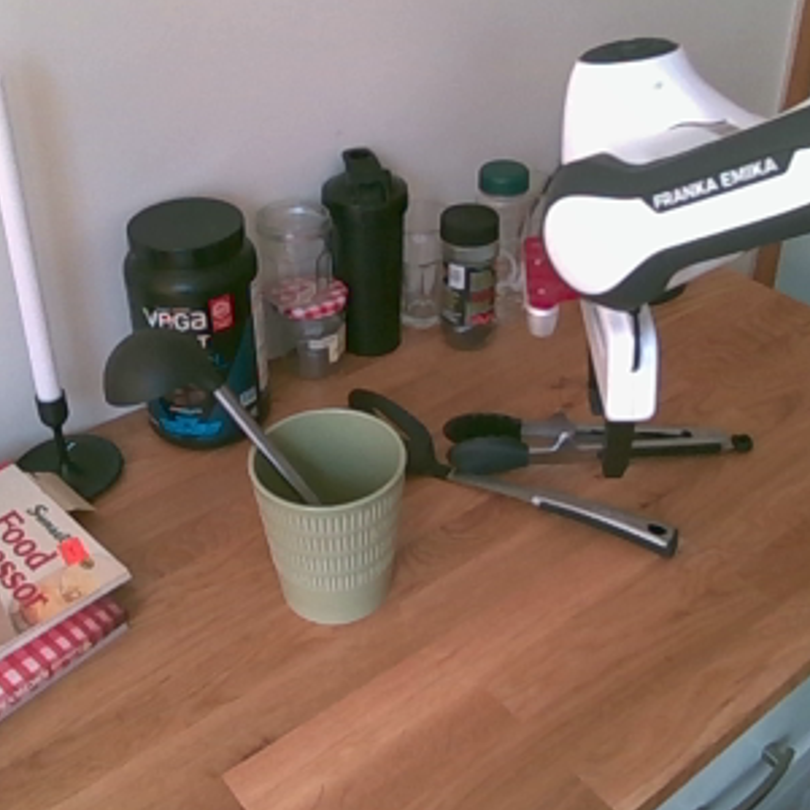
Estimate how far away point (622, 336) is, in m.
0.758
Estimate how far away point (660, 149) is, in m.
0.662
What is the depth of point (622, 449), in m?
0.855
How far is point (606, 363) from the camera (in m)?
0.767
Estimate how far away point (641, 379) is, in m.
0.764
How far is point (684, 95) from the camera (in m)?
0.700
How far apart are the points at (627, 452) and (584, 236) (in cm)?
27.6
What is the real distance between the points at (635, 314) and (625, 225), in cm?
13.9
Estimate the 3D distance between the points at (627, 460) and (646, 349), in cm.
14.3
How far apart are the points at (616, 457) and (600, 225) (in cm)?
29.0
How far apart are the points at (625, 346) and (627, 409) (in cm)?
5.0
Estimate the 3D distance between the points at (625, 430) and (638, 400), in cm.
7.5
